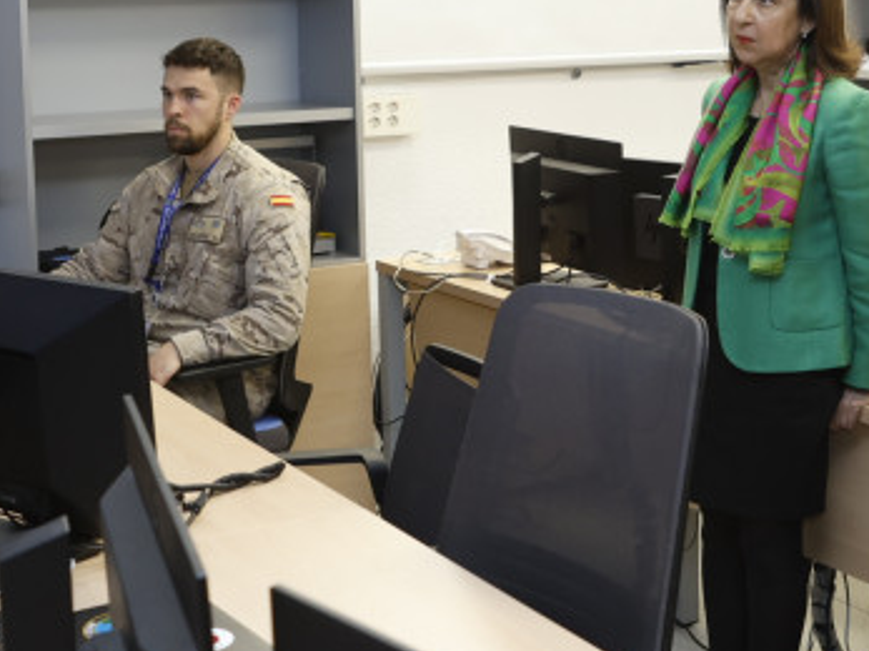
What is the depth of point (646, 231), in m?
3.42
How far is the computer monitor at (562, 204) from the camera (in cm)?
365.2
